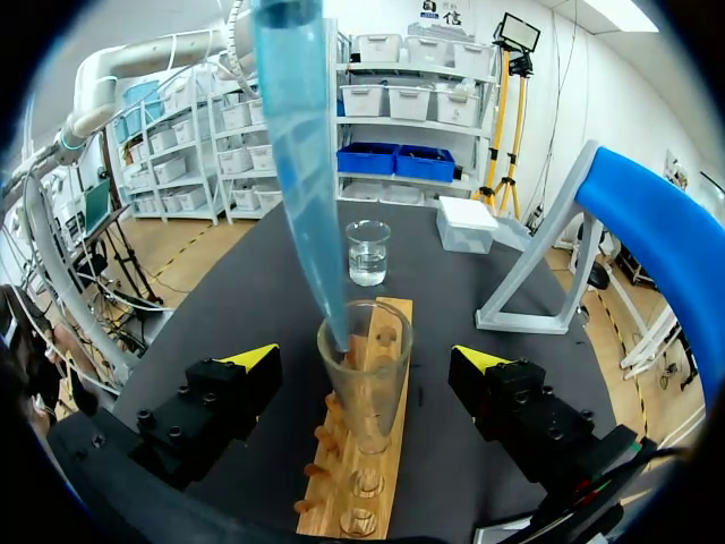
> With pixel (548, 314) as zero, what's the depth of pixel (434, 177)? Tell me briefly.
From the camera, pixel (434, 177) is more distant than pixel (548, 314) by 1249 millimeters.
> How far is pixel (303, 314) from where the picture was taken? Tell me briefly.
Pixel (303, 314) sits 322 millimeters from the camera.
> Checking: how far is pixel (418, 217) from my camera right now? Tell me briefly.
Looking through the camera, pixel (418, 217) is about 571 millimeters away.
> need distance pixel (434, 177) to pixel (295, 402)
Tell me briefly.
Measured point to point, pixel (434, 177) and pixel (295, 402) are 1634 millimeters apart.
